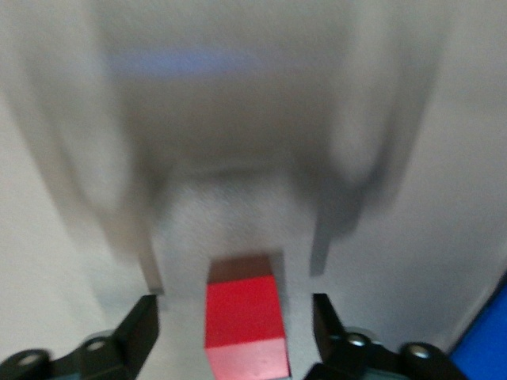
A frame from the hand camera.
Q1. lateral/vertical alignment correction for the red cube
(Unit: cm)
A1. 0.6 cm right, then 0.3 cm down

